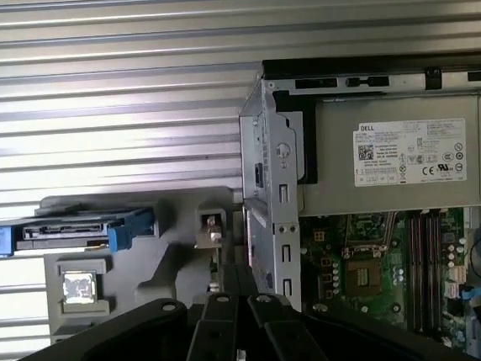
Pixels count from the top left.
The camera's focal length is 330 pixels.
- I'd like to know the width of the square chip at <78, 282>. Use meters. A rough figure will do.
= 0.04
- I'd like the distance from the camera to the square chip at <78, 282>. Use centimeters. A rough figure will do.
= 36
